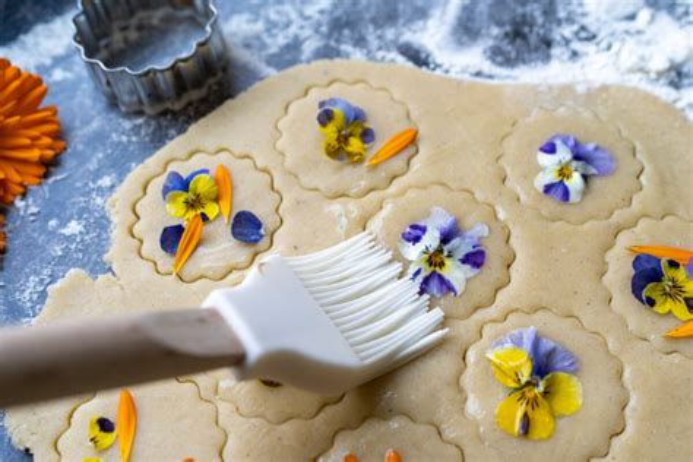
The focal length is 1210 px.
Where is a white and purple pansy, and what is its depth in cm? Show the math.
Pixel: (442, 253)
Opposite edges: (402, 233), (478, 271)
Size in the image = √((478 - 402)² + (271 - 233)²) = 85 px
Physical size ≈ 3.1 cm
Distance from the camera = focal length · physical size / size in the image = 1210 · 3.1 / 85 = 44.1 cm
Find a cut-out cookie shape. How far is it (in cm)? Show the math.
Pixel: (217, 230)
Opposite edges: (141, 250), (274, 190)
Size in the image = √((274 - 141)² + (250 - 190)²) = 146 px
Physical size ≈ 5.6 cm
Distance from the camera = focal length · physical size / size in the image = 1210 · 5.6 / 146 = 46.4 cm
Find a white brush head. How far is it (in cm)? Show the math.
Pixel: (328, 317)
Opposite edges: (205, 306), (442, 312)
Size in the image = √((442 - 205)² + (312 - 306)²) = 237 px
Physical size ≈ 8.0 cm
Distance from the camera = focal length · physical size / size in the image = 1210 · 8.0 / 237 = 40.8 cm
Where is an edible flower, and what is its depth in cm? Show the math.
Pixel: (534, 383)
Opposite edges: (525, 329), (543, 439)
Size in the image = √((543 - 525)² + (439 - 329)²) = 111 px
Physical size ≈ 3.8 cm
Distance from the camera = focal length · physical size / size in the image = 1210 · 3.8 / 111 = 41.4 cm
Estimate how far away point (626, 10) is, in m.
0.523
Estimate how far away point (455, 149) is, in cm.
47.5
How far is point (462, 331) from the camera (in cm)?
43.4
